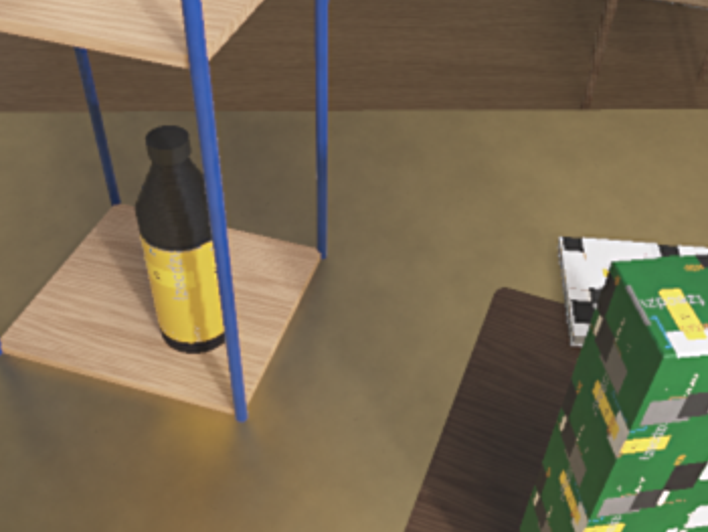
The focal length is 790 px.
Query: Find the distance between the bottle at <179, 245> and the camera.
Result: 59.1 centimeters
Query: Tell me the distance between the bottle at <179, 245> and point <270, 268>.
Result: 17.1 centimeters
Query: Now find how far point <201, 35> is from point <628, 164>.
Result: 63.3 centimeters
